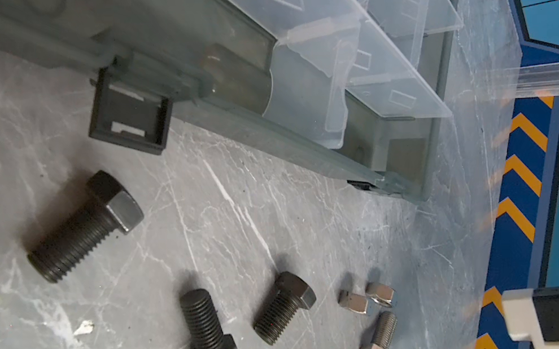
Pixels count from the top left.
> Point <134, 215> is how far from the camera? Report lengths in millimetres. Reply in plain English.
The range from the camera to point <134, 215> is 141 millimetres.
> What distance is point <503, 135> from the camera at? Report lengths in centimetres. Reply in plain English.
The camera is separated from point <503, 135> by 72 centimetres.
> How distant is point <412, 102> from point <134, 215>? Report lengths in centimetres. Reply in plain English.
The estimated distance from point <412, 102> to point <134, 215> is 22 centimetres.
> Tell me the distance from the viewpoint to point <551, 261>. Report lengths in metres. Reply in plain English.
The z-distance from the camera to point <551, 261> is 0.72 metres.
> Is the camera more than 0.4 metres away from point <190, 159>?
no
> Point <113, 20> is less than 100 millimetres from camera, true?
no
